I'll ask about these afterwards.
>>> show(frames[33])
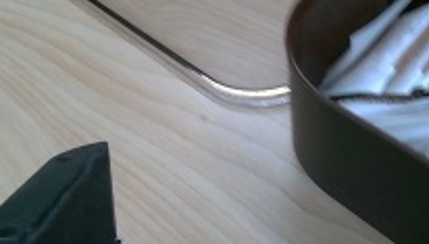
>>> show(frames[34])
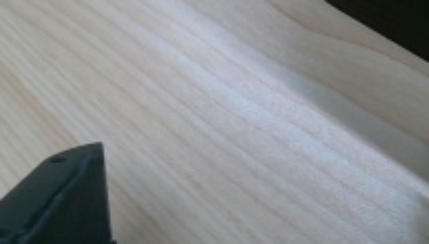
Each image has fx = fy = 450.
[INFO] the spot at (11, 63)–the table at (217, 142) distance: 2.6 inches
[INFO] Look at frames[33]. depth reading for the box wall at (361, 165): 6.1 inches
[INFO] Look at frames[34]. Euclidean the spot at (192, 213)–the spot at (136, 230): 0.5 inches
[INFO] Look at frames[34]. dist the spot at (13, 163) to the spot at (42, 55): 1.4 inches
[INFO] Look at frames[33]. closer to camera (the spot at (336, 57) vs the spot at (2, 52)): the spot at (336, 57)
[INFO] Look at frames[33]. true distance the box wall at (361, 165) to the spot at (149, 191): 3.9 inches
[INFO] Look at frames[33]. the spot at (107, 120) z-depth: 9.4 inches
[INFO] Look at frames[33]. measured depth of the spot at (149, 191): 8.2 inches
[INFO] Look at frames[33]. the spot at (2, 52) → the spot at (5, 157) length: 3.2 inches
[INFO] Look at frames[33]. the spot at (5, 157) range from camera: 9.2 inches
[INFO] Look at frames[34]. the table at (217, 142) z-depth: 4.6 inches
